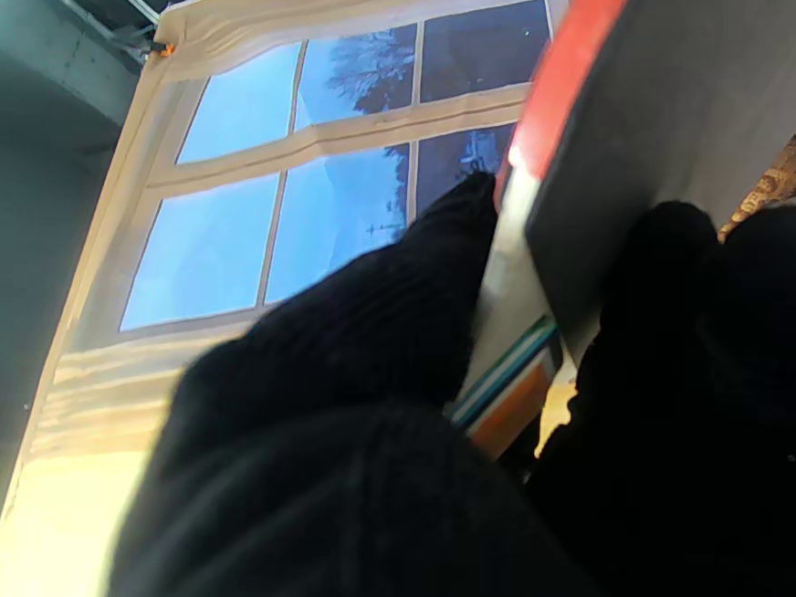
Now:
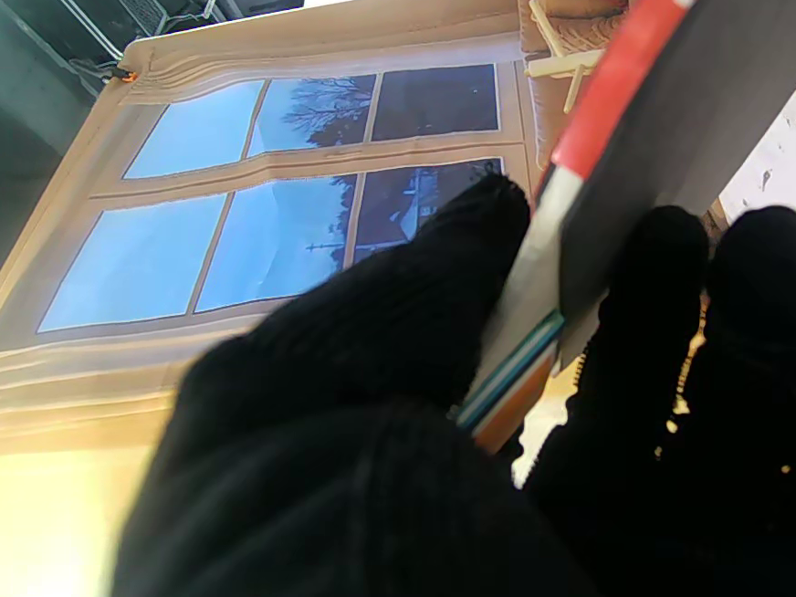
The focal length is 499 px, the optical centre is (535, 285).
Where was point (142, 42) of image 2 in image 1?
[174, 10]
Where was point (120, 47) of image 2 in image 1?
[157, 12]
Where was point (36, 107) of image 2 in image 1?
[89, 81]
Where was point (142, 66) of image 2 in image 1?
[178, 36]
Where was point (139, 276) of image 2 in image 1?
[206, 267]
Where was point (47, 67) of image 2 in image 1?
[93, 39]
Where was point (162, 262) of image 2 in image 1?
[225, 252]
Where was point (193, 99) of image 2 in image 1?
[233, 69]
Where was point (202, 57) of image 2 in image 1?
[236, 22]
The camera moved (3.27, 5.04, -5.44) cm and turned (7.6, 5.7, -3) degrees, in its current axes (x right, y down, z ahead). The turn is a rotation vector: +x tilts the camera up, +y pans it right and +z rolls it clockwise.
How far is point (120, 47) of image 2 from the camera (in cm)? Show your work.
In image 1: (157, 12)
Lens distortion: small
Corrected for the turn = (157, 12) rotated by (-7.6, -5.7, 3) degrees = (115, 54)
Shift in y = 54 - 47 = 7 px, too small to triangulate
Estimated depth ≈ 254.0 cm
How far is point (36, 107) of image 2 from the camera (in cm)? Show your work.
In image 1: (89, 81)
Lens distortion: too large to triangulate
Estimated depth ≈ 232.8 cm
